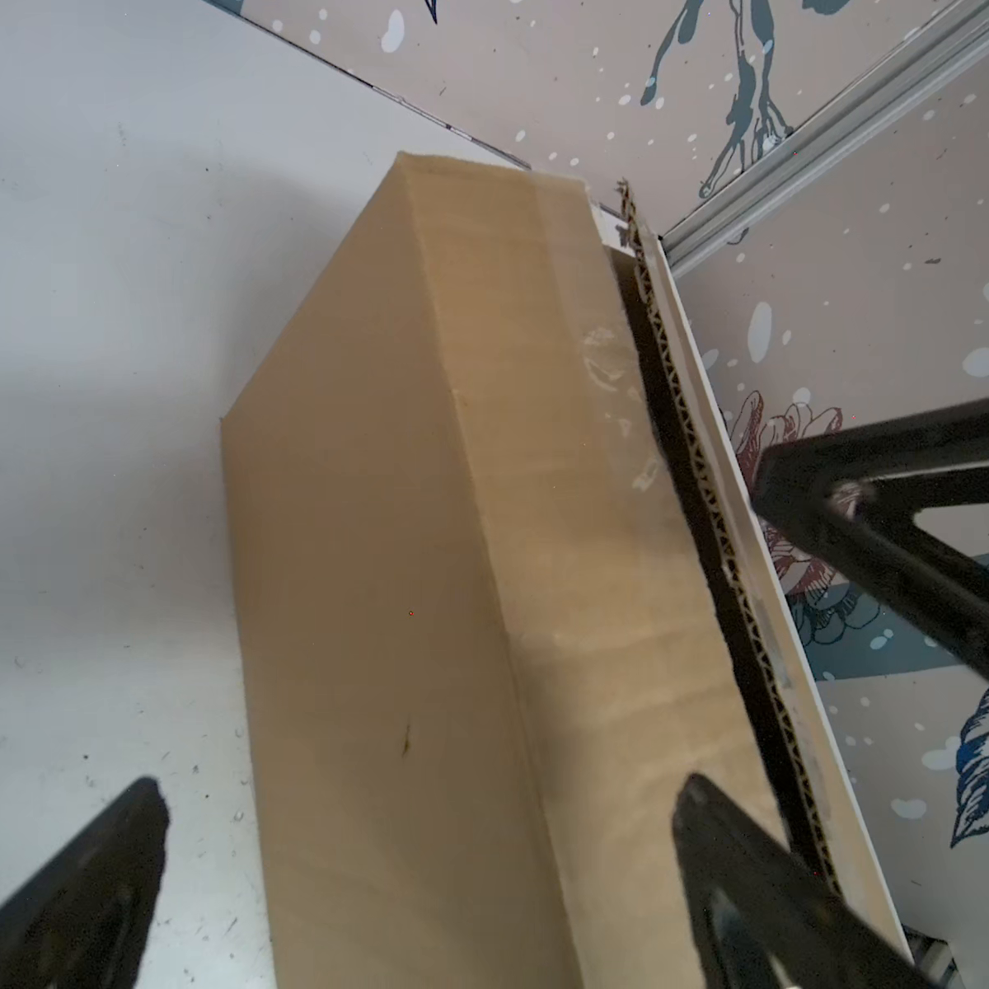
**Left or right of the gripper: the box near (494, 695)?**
Right.

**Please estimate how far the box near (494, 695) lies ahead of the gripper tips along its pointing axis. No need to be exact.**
1 in.

